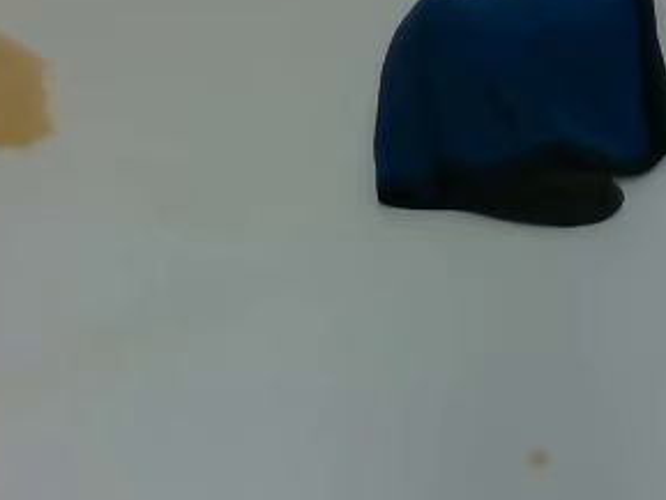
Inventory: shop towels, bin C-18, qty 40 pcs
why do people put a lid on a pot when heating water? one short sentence A lid keeps the heat in so the water boils faster.
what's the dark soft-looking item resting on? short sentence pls It's resting on a pale grey surface.
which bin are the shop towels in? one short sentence The shop towels are in bin C-18.
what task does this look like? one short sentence Possibly handling a soft item on a flat surface, but no action is clearly visible.
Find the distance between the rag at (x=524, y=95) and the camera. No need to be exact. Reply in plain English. Roughly 60 cm.
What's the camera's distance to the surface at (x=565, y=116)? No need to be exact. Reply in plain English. Maybe 59 cm.
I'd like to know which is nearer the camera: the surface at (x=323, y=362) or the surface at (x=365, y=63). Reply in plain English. That would be the surface at (x=323, y=362).
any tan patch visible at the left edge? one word Yes
